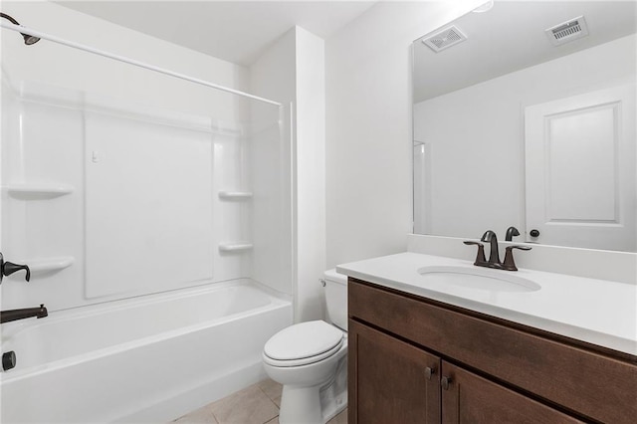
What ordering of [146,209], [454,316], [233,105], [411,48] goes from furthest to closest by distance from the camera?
1. [233,105]
2. [146,209]
3. [411,48]
4. [454,316]

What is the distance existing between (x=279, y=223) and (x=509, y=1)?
5.99 feet

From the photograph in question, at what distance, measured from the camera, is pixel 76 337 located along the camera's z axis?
171 centimetres

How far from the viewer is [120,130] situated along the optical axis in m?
1.93

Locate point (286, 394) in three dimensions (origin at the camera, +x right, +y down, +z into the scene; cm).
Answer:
(-16, 92, 137)

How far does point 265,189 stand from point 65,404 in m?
1.66

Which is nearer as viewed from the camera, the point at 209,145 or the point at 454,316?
the point at 454,316

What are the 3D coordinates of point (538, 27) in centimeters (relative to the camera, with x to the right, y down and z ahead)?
(92, -77, 114)

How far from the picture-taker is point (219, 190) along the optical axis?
240 cm

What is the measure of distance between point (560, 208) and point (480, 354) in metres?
0.74

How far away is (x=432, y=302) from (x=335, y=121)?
155 centimetres

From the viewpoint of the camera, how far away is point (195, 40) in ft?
7.07

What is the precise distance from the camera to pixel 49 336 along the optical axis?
63.8 inches

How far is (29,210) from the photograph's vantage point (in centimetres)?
165

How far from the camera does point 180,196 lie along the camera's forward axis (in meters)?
2.20

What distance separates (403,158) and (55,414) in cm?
205

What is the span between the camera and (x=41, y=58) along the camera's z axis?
5.62 ft

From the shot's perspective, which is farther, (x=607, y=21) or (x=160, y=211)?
(x=160, y=211)

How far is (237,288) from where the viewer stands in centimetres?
239

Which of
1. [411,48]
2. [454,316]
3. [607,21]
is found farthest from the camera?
[411,48]

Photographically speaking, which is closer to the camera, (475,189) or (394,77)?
(475,189)

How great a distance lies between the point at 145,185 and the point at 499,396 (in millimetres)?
2307

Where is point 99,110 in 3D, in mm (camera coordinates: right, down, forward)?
(-1483, -683, 1848)
